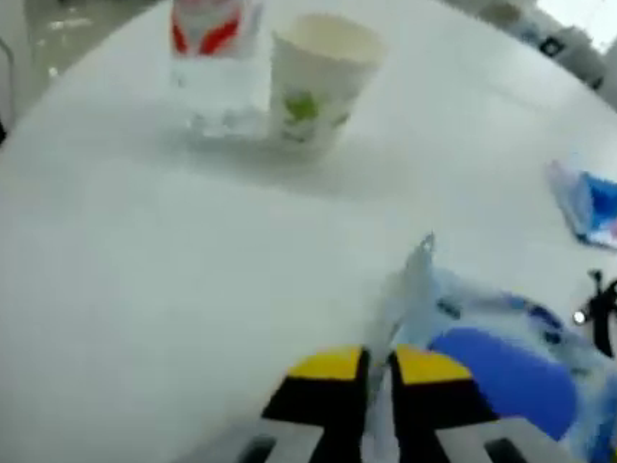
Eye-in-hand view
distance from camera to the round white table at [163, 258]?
14.6 cm
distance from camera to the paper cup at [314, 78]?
14.2 cm
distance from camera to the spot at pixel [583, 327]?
15.6 cm
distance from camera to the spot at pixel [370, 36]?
15.8 cm
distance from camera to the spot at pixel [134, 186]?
16.4 cm
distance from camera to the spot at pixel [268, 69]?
24.9 cm
